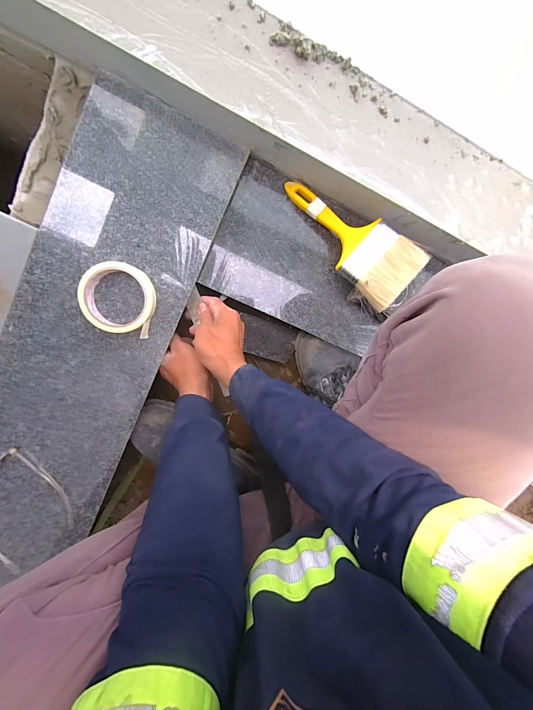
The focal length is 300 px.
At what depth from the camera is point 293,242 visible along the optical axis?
0.468m

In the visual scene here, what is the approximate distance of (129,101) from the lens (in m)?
0.397

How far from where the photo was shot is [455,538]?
0.183m

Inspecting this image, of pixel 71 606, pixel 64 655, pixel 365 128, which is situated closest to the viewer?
pixel 64 655

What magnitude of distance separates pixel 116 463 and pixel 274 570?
0.312 metres

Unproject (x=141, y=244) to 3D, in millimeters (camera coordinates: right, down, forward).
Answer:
(-177, -157, 423)

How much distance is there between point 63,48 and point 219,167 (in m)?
0.246

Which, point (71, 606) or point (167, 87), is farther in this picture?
point (167, 87)

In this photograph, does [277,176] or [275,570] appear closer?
[275,570]

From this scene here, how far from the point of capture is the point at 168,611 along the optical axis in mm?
198

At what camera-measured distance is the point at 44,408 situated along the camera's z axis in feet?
1.442

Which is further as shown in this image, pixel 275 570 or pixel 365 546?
pixel 275 570

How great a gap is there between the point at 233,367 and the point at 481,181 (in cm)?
42.5

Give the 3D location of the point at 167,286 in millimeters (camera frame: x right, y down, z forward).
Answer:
(-144, -99, 436)

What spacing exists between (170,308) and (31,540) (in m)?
0.425

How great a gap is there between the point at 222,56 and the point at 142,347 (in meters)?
0.378

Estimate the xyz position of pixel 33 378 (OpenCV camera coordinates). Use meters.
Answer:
(-0.336, 0.034, 0.431)

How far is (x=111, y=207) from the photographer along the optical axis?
41.2cm

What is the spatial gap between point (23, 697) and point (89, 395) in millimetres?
326

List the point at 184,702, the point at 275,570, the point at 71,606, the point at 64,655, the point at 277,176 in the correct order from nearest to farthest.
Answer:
1. the point at 184,702
2. the point at 64,655
3. the point at 71,606
4. the point at 275,570
5. the point at 277,176

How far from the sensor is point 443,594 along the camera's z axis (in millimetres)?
170

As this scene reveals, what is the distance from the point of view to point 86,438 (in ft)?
1.491

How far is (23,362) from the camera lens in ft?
1.399
